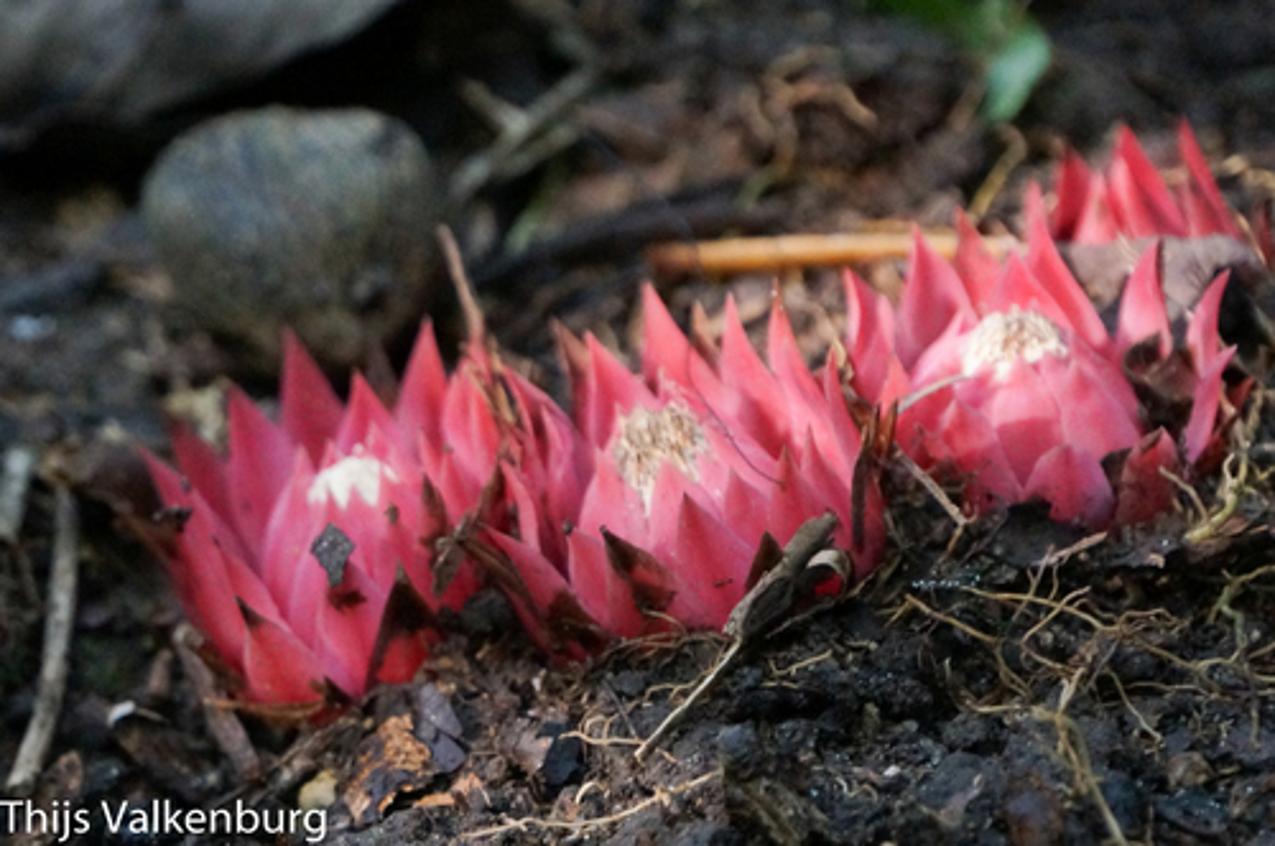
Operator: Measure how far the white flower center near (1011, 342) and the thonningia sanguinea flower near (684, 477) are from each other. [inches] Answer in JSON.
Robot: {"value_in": 2.0}
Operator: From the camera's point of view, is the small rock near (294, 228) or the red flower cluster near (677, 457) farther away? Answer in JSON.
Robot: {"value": "small rock"}
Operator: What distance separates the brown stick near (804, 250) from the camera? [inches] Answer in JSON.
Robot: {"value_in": 14.3}
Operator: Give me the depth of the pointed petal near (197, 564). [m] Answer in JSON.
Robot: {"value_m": 0.269}
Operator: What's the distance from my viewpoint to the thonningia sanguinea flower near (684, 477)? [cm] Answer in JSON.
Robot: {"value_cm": 25.6}
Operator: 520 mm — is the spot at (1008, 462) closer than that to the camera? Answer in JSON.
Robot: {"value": true}
